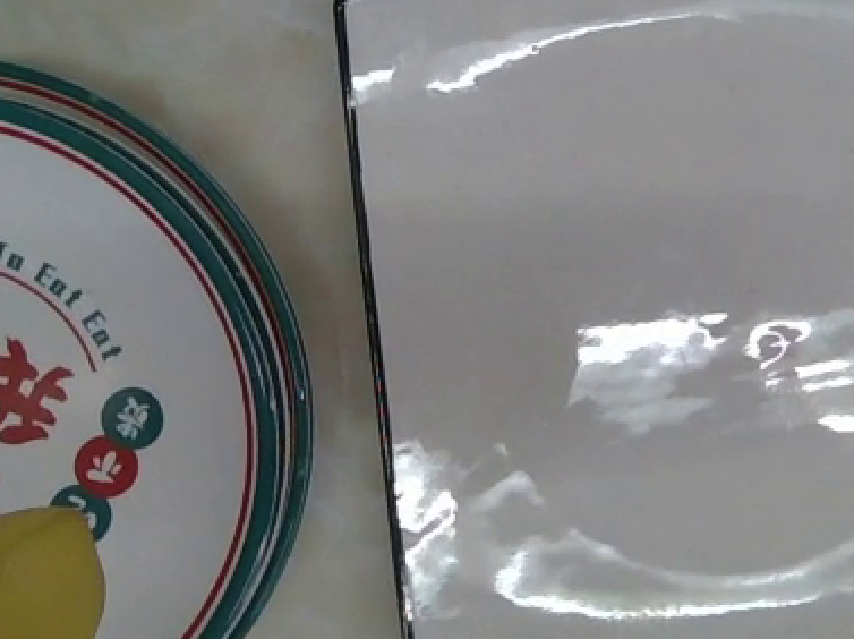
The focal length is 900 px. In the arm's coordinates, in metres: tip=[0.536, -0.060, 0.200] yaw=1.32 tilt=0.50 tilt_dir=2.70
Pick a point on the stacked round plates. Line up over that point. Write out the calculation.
Stacked round plates: pixel (32, 341)
Where the gripper would land: (479, 369)
Offset right in the image ~ -0.119 m
Offset up in the image ~ 0.011 m
Image right, in the arm's axes = (cos(yaw), sin(yaw)) = (cos(1.32), sin(1.32)) = (0.248, 0.969)
Image up, in the arm's axes = (-sin(yaw), cos(yaw)) = (-0.969, 0.248)
Move = offset right * image right + offset up * image up = -0.119 * (0.248, 0.969) + 0.011 * (-0.969, 0.248) = (-0.040, -0.113) m
New position = tip + move = (0.536, -0.060) + (-0.040, -0.113) = (0.496, -0.173) m
Distance to move = sqrt((-0.040)**2 + (-0.113)**2) = 0.120 m
Lined up to begin with (within 0.02 m)? 0.120 >= 0.02, so no
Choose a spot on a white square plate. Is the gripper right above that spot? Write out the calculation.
White square plate: pixel (721, 320)
Where the gripper would land: (479, 369)
Offset right in the image ~ 0.076 m
Offset up in the image ~ 0.015 m
Image right, in the arm's axes = (cos(yaw), sin(yaw)) = (cos(1.32), sin(1.32)) = (0.248, 0.969)
Image up, in the arm's axes = (-sin(yaw), cos(yaw)) = (-0.969, 0.248)
Move = offset right * image right + offset up * image up = 0.076 * (0.248, 0.969) + 0.015 * (-0.969, 0.248) = (0.004, 0.077) m
New position = tip + move = (0.536, -0.060) + (0.004, 0.077) = (0.540, 0.017) m
Distance to move = sqrt(0.004**2 + 0.077**2) = 0.077 m
Lined up (within 0.02 m)? 0.077 >= 0.02, so no
